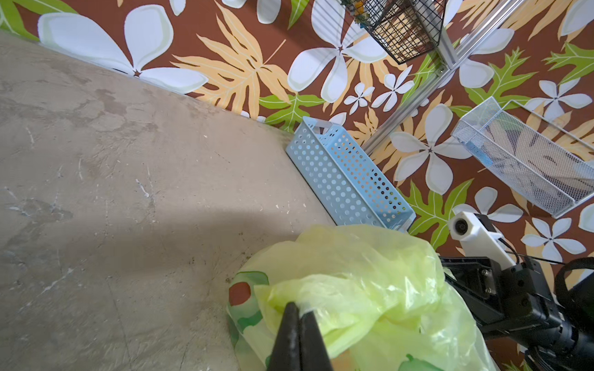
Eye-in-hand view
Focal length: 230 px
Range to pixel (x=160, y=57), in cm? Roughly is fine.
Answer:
41 cm.
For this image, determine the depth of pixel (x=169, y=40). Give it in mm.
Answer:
393 mm.
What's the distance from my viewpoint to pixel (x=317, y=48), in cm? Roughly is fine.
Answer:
51 cm.
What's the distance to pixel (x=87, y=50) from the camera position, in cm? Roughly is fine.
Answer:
36 cm.
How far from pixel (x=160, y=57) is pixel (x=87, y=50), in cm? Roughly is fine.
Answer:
10 cm.
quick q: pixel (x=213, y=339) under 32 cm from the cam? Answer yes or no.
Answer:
Yes.
